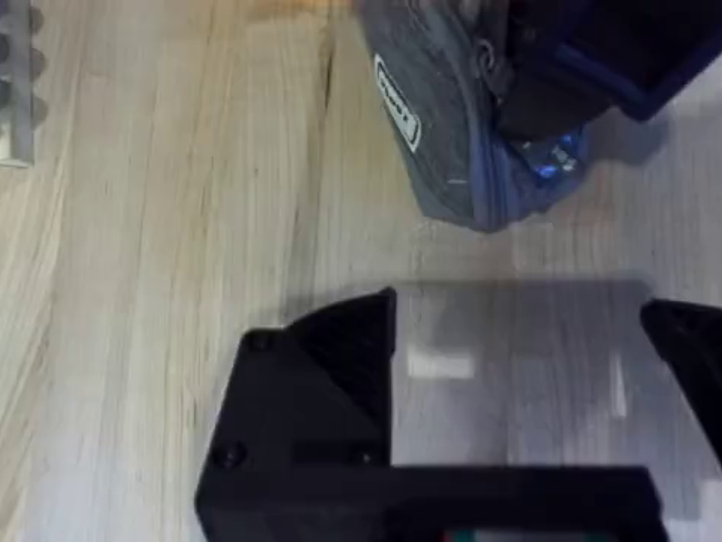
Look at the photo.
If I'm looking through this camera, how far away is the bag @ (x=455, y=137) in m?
0.207
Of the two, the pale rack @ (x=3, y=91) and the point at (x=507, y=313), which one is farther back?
pale rack @ (x=3, y=91)
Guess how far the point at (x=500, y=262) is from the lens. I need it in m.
0.247
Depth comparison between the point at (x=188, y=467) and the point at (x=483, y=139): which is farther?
point at (x=188, y=467)
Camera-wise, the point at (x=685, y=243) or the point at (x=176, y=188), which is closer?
point at (x=685, y=243)
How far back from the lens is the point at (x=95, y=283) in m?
0.285
